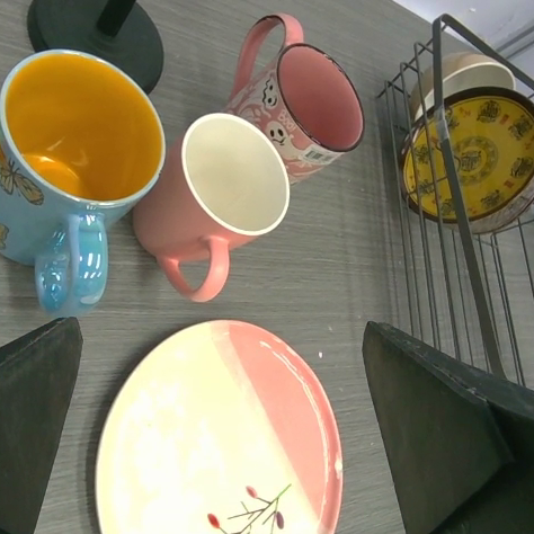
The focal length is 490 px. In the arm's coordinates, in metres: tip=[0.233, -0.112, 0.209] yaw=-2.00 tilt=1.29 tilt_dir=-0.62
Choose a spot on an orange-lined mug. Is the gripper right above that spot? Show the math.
Orange-lined mug: at (74, 149)
Going straight down, the gripper lands at: (49, 394)
Gap right in the image: about -0.012 m (measured in the arm's xy plane; from this camera angle, the point appears right of the landing spot)
Gap up in the image: about 0.154 m
Image right, in the arm's axes = (cos(yaw), sin(yaw)) = (cos(-2.00), sin(-2.00)) = (-0.416, -0.909)
Image up, in the arm's axes = (-sin(yaw), cos(yaw)) = (0.909, -0.416)
Move = gap right * image right + gap up * image up = -0.012 * (-0.416, -0.909) + 0.154 * (0.909, -0.416) = (0.145, -0.053) m
Goal = tip + move = (0.233, -0.112) + (0.145, -0.053) = (0.378, -0.165) m
Distance to move = sqrt(0.145^2 + (-0.053)^2) = 0.154 m
Lined up (within 0.02 m)? 0.154 >= 0.02, so no
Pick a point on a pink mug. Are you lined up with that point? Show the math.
Pink mug: at (227, 202)
Going straight down, the gripper lands at: (49, 394)
Gap right in the image: about 0.098 m
Gap up in the image: about 0.141 m
Image right, in the arm's axes = (cos(yaw), sin(yaw)) = (cos(-2.00), sin(-2.00)) = (-0.416, -0.909)
Image up, in the arm's axes = (-sin(yaw), cos(yaw)) = (0.909, -0.416)
Move = gap right * image right + gap up * image up = 0.098 * (-0.416, -0.909) + 0.141 * (0.909, -0.416) = (0.087, -0.148) m
Goal = tip + move = (0.233, -0.112) + (0.087, -0.148) = (0.320, -0.260) m
Distance to move = sqrt(0.087^2 + (-0.148)^2) = 0.172 m
Lined up (within 0.02 m)? 0.172 >= 0.02, so no
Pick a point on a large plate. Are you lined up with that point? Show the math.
Large plate: at (220, 456)
Going straight down, the gripper lands at: (49, 394)
Gap right in the image: about 0.124 m
Gap up in the image: about -0.037 m
Image right, in the arm's axes = (cos(yaw), sin(yaw)) = (cos(-2.00), sin(-2.00)) = (-0.416, -0.909)
Image up, in the arm's axes = (-sin(yaw), cos(yaw)) = (0.909, -0.416)
Move = gap right * image right + gap up * image up = 0.124 * (-0.416, -0.909) + (-0.037) * (0.909, -0.416) = (-0.085, -0.097) m
Goal = tip + move = (0.233, -0.112) + (-0.085, -0.097) = (0.148, -0.209) m
Distance to move = sqrt((-0.085)^2 + (-0.097)^2) = 0.129 m
Lined up (within 0.02 m)? 0.129 >= 0.02, so no
